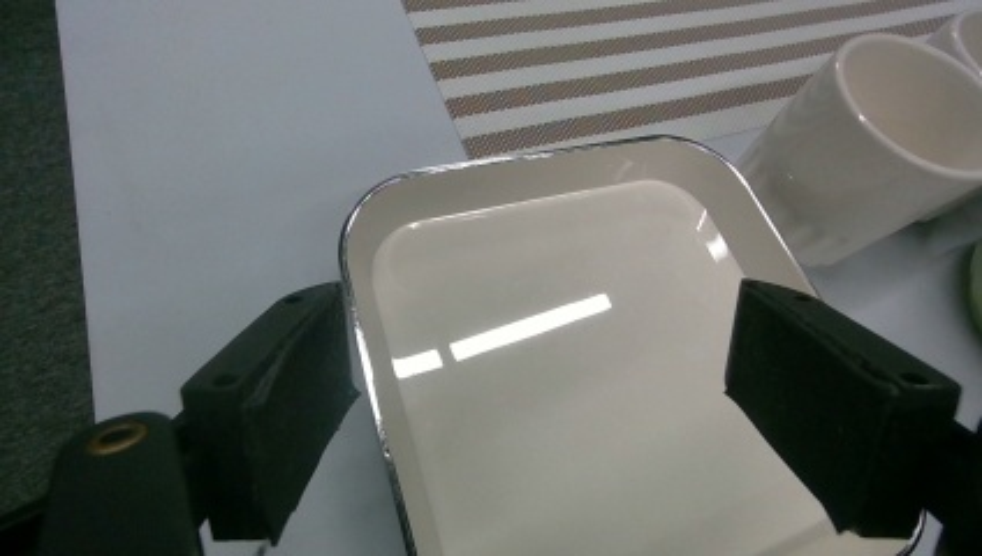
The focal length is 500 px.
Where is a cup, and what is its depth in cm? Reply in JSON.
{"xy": [881, 140], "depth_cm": 15.4}
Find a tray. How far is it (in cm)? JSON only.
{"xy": [557, 232], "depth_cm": 19.7}
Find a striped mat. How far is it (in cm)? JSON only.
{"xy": [647, 59], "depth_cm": 25.5}
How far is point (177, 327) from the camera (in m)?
0.160
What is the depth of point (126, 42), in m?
0.205
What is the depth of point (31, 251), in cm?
79.6
